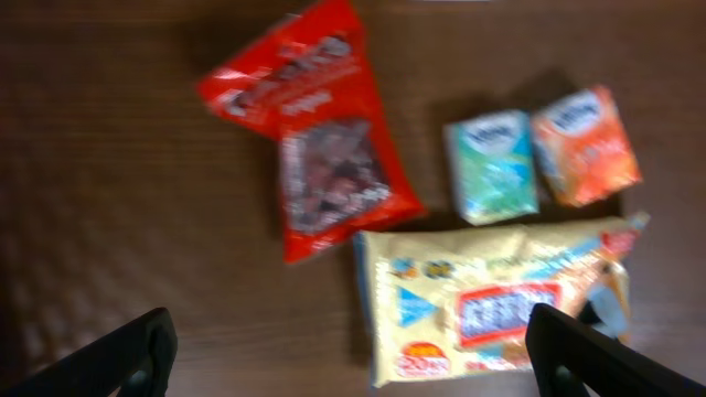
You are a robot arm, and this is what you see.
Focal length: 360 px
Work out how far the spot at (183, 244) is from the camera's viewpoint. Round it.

29 centimeters.

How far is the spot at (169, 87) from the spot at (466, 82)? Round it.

22 centimeters.

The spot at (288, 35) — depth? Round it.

22 centimeters.

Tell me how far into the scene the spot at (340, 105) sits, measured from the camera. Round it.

23 centimeters.

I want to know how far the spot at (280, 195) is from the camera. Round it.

28 centimeters.

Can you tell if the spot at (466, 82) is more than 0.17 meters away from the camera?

Yes.

